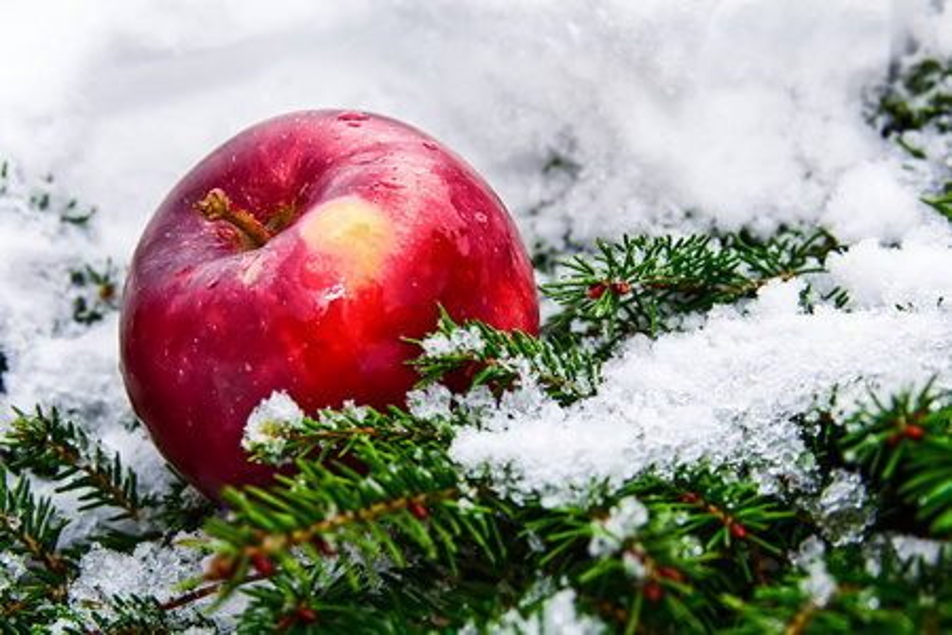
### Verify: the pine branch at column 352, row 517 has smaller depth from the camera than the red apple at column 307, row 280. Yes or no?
yes

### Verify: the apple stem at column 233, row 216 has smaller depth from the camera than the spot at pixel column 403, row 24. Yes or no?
yes

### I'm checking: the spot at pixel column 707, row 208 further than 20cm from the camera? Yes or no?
yes

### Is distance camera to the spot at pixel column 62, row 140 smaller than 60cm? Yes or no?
yes

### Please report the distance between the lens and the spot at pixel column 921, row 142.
around 32.8cm

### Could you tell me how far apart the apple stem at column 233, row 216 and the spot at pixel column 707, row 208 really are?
around 12.6cm

